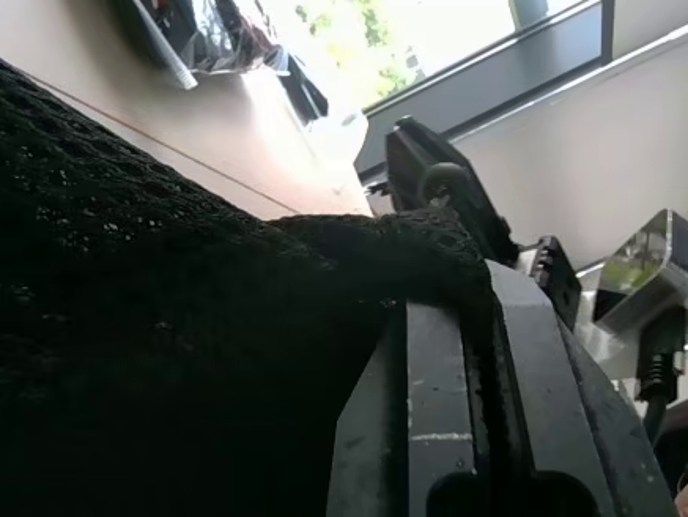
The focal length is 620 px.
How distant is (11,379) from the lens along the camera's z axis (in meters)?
0.10

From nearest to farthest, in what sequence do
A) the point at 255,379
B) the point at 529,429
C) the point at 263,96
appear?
the point at 529,429, the point at 255,379, the point at 263,96

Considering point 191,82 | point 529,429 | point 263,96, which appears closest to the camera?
point 529,429

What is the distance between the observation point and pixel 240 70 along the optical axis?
47.5 centimetres

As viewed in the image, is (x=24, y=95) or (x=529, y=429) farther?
(x=24, y=95)

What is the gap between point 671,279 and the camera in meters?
0.21

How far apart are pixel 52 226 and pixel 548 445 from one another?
0.08 m

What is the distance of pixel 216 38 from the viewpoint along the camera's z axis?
0.39 m

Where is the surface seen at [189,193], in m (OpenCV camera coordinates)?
(-0.026, -0.011, 0.108)

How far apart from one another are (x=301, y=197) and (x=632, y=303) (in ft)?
1.25

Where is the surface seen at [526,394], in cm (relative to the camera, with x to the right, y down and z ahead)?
(2.0, 1.5, 6.6)

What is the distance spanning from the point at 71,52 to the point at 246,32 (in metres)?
0.16

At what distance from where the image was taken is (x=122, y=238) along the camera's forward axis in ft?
0.33

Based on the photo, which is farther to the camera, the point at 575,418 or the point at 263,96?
the point at 263,96

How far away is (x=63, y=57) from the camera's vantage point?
298 millimetres

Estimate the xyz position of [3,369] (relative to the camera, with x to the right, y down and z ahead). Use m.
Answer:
(-0.051, 0.017, 0.098)

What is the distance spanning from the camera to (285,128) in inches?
25.15

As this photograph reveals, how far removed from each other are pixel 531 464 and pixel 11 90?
0.356 ft

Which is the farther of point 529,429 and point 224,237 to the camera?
point 224,237

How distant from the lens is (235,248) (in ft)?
0.31

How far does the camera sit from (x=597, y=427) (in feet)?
0.21

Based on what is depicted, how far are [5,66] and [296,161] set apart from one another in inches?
19.64

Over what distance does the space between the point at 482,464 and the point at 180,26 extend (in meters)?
0.34
